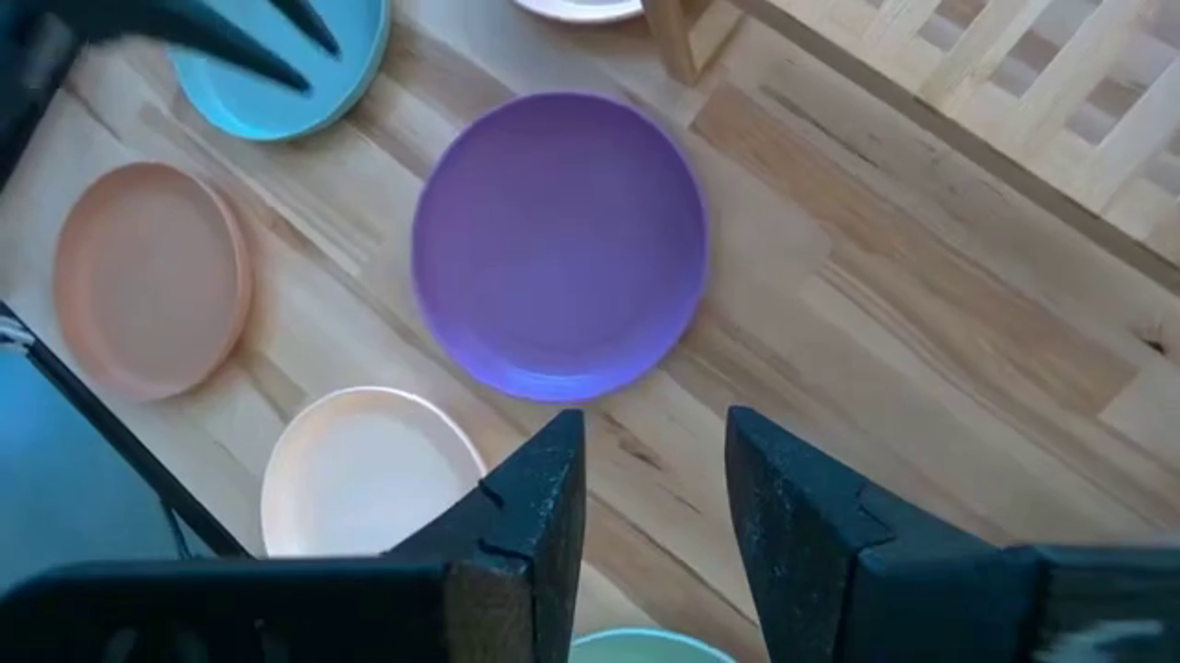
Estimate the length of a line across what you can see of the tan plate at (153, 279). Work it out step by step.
True span ≈ 18.5 cm
Opposite edges: (123, 168), (179, 391)
Span in the image = √((179 - 123)² + (391 - 168)²) = 230 px
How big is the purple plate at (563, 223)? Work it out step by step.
True span ≈ 19.5 cm
Opposite edges: (560, 94), (560, 400)
Span in the image = 400 - 94 = 306 px
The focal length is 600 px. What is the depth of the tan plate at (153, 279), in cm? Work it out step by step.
Distance from the camera = focal length · true span / span in the image = 600 · 18.5 / 230 = 48.3 cm
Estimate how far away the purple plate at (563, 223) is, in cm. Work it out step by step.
Distance from the camera = focal length · true span / span in the image = 600 · 19.5 / 306 = 38.2 cm
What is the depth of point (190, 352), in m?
0.477
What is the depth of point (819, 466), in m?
0.079
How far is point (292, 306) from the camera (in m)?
0.456
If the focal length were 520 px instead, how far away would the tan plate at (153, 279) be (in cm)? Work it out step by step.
Distance from the camera = focal length · true span / span in the image = 520 · 18.5 / 230 = 41.8 cm
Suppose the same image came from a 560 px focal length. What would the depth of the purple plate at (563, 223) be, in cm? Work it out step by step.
Distance from the camera = focal length · true span / span in the image = 560 · 19.5 / 306 = 35.7 cm
